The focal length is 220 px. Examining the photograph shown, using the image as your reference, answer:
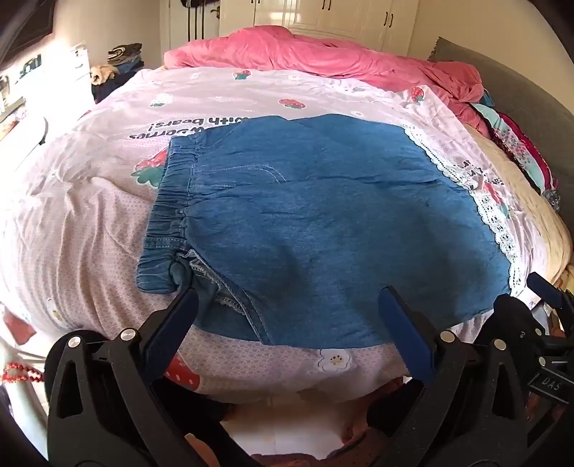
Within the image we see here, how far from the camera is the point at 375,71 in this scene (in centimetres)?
68.7

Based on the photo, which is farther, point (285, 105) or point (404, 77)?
point (404, 77)

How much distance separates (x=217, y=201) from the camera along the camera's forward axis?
191 mm

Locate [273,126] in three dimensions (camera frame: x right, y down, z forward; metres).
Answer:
(-0.019, -0.144, 0.287)

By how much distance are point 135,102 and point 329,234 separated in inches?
21.57

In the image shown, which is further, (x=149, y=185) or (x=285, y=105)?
(x=285, y=105)

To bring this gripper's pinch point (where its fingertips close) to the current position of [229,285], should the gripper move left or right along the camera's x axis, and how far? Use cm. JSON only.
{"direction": "left", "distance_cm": 3.9}

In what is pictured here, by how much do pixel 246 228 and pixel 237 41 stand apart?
0.80 meters

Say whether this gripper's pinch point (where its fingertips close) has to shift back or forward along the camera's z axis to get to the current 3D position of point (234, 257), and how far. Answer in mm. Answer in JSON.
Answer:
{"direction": "forward", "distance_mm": 26}

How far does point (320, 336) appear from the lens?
0.474 ft

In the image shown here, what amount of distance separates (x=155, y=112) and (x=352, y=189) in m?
0.40

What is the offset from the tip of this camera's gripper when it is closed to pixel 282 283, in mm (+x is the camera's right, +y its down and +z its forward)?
(-3, 6, 28)

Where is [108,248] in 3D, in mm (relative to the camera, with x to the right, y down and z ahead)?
(-173, 19, 163)

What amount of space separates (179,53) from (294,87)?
617mm

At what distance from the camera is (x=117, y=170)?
9.08 inches

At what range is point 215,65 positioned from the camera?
2.096 feet

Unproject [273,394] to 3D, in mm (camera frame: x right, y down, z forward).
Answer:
(-12, 156, 165)

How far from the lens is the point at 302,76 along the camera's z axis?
1.808 ft

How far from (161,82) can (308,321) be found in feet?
2.44

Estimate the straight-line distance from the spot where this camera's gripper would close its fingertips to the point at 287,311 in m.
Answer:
0.03

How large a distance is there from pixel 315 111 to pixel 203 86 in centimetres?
30.8

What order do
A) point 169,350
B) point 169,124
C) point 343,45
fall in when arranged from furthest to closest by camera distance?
1. point 343,45
2. point 169,124
3. point 169,350

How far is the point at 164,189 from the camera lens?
190 millimetres

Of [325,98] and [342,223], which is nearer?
[342,223]

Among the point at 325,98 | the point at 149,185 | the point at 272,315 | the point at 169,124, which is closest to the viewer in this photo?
the point at 272,315

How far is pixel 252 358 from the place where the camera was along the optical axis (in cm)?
14.5

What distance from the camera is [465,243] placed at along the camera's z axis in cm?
20.6
